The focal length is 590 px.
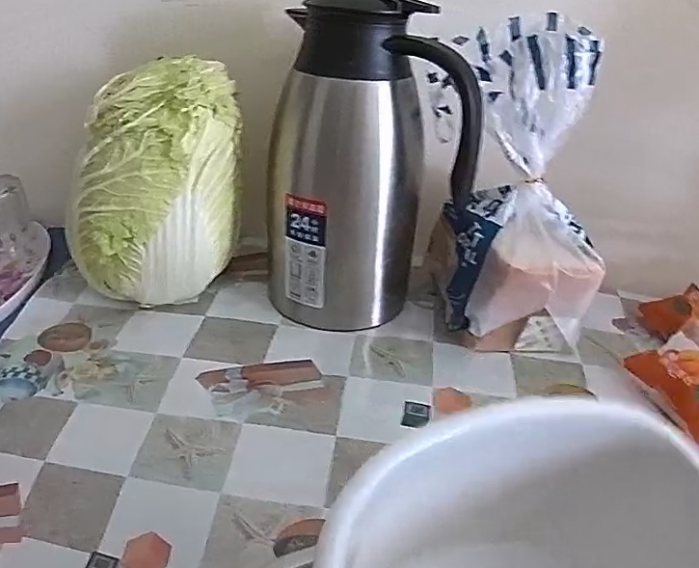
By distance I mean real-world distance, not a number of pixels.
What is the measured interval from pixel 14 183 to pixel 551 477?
0.594 metres

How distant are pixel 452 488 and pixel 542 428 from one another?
0.024m

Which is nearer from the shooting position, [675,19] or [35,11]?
[675,19]

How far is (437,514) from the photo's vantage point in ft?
0.421

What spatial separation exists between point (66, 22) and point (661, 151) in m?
0.602

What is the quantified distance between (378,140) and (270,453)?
0.787ft

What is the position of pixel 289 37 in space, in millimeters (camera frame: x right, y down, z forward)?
(-55, -235, 520)

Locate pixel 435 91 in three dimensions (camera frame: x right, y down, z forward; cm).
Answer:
(6.5, -15.5, 44.9)

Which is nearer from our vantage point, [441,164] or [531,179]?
[531,179]

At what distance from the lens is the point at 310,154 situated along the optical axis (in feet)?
1.444

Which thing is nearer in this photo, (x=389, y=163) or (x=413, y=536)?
(x=413, y=536)

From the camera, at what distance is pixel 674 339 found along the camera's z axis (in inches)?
18.92

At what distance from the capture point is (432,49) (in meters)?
0.400

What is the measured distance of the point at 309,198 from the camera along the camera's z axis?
449mm

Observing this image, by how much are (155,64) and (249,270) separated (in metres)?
0.227

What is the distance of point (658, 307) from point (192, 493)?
1.502 feet

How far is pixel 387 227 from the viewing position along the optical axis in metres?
0.469

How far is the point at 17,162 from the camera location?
1.961 feet

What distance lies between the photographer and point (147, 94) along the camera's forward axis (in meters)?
0.418

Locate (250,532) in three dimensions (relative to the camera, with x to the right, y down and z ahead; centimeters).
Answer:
(-6.0, 14.6, 32.6)

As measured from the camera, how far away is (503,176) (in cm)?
45.5

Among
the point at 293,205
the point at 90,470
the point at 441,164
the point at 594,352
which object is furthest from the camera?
the point at 441,164

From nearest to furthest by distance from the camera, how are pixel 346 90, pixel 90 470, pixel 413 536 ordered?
pixel 413 536 < pixel 90 470 < pixel 346 90
